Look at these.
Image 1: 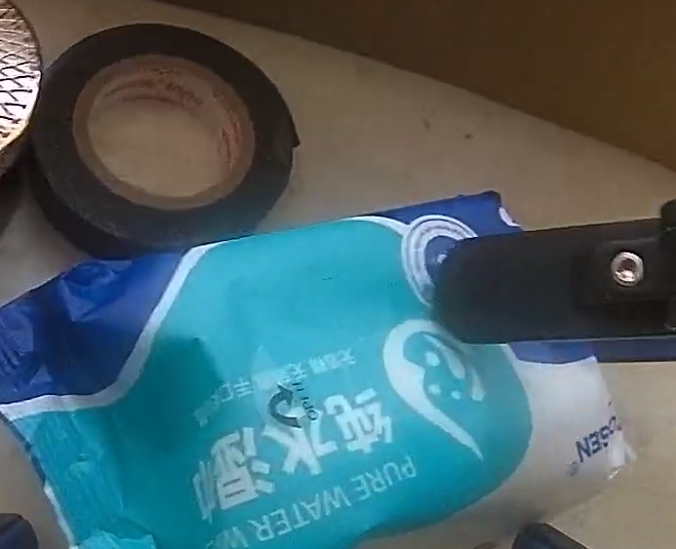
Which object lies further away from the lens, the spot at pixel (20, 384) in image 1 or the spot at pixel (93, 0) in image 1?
The spot at pixel (93, 0) in image 1
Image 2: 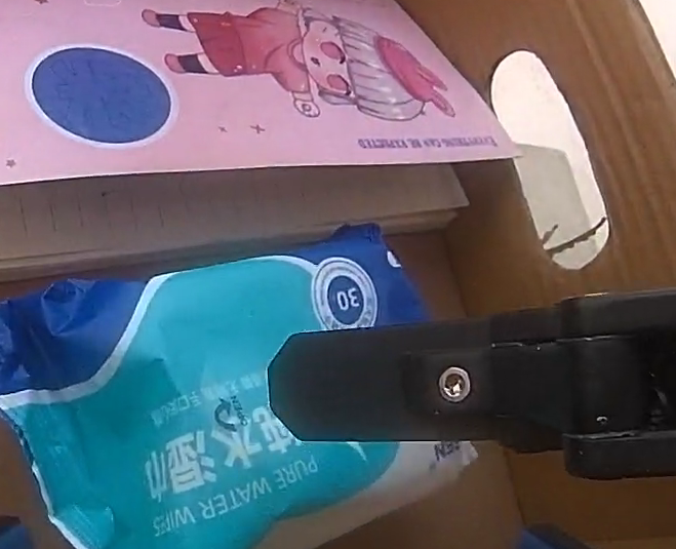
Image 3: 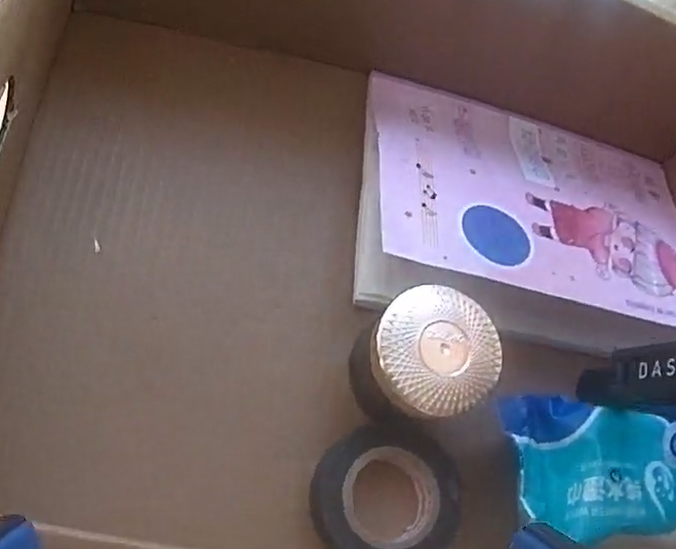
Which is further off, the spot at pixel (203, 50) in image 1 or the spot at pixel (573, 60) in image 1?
The spot at pixel (573, 60) in image 1
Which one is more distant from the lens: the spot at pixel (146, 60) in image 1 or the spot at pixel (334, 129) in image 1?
The spot at pixel (334, 129) in image 1
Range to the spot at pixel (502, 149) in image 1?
240 mm
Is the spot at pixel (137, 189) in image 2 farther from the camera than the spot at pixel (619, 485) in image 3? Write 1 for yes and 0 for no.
0
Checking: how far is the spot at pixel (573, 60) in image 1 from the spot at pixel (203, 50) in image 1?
113 mm
